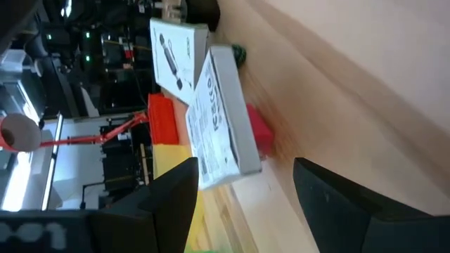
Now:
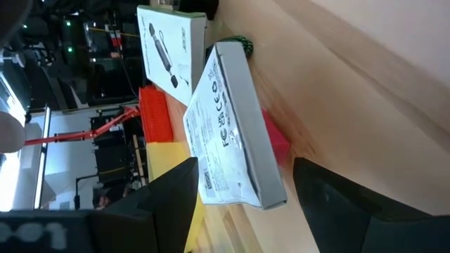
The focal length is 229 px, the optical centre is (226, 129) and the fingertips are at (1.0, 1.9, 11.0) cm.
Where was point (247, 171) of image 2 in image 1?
[230, 145]
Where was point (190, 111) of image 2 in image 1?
[191, 107]
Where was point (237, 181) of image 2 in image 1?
[224, 157]
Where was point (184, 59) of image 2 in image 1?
[188, 64]
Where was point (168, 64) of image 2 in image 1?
[174, 69]
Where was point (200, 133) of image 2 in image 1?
[198, 124]
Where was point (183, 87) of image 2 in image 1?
[186, 88]
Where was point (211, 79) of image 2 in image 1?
[207, 76]
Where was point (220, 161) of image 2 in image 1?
[212, 144]
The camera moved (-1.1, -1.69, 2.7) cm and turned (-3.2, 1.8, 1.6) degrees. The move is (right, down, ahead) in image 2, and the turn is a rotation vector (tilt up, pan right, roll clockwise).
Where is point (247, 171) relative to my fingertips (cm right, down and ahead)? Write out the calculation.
In image 1: (230, 145)
Lens distortion: small
Corrected for the turn = (230, 145) rotated by (3.2, -1.8, -1.6) degrees = (223, 132)
Shift in y = 132 - 171 = -39 px
Pixels from centre = 132 - 129 = 3 px
Depth = (focal length * move down - pixels from centre * move ahead) / shift = (229 * (-1.69) - 3 * 2.7) / (-39) = (-387.01 - 8.1) / (-39) = -395.11 / (-39) = 10.1 cm
Right of the camera = (x - centre x) * depth / focal length = (247 - 226) * 10.1 / 229 = 0.9 cm
Down from the camera = (y - centre y) * depth / focal length = (171 - 129) * 10.1 / 229 = 1.9 cm
From the fingertips = (right, down, depth) - fingertips = (0.9, 1.9, 10.1) - (1.0, 1.9, 11.0) = (-0.1, 0.0, -0.9) cm
Would closing now pinch that exact spot? yes
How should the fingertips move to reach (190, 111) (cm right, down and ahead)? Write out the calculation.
In image 1: (191, 107)
Lens distortion: small
Corrected for the turn = (191, 107) rotated by (3.2, -1.8, -1.6) degrees = (183, 95)
Shift in y = 95 - 111 = -16 px
Pixels from centre = 95 - 129 = -34 px
Depth = (focal length * move down - pixels from centre * move ahead) / shift = (229 * (-1.69) - (-34) * 2.7) / (-16) = (-387.01 - (-91.8)) / (-16) = -295.21 / (-16) = 18.5 cm
Right of the camera = (x - centre x) * depth / focal length = (190 - 226) * 18.5 / 229 = -2.9 cm
Down from the camera = (y - centre y) * depth / focal length = (111 - 129) * 18.5 / 229 = -1.5 cm
From the fingertips = (right, down, depth) - fingertips = (-2.9, -1.5, 18.5) - (1.0, 1.9, 11.0) = (-3.9, -3.4, 7.5) cm
Would closing now pinch that exact spot? no
